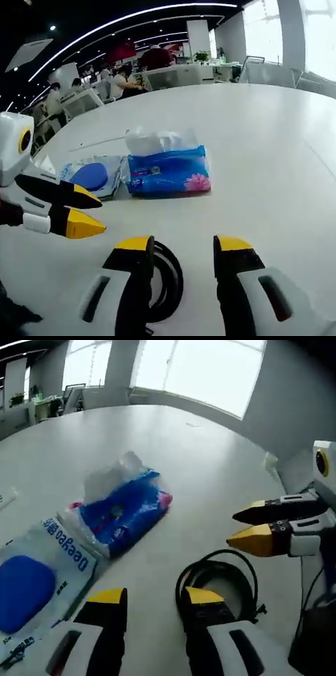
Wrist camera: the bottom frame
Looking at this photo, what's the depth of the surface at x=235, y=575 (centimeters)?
About 18.7 cm from the camera.
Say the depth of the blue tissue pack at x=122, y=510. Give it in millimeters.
The depth is 195 mm.
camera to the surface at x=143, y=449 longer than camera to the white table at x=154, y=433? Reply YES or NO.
NO.
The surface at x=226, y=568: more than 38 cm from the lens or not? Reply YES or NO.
NO.
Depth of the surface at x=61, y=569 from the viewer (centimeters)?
Looks like 14.1 cm.
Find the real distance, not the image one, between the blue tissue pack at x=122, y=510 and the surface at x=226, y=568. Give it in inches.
Approximately 6.4 in.
